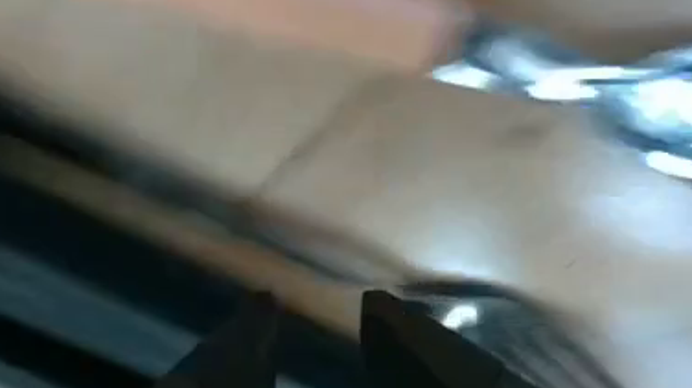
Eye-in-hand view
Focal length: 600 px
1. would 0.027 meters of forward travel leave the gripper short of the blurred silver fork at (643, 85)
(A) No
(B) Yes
A
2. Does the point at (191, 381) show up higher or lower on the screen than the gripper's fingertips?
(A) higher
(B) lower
B
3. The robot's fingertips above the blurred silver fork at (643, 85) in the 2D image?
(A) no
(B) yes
A
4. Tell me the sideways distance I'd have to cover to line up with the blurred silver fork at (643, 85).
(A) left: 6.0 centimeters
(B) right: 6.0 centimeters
B
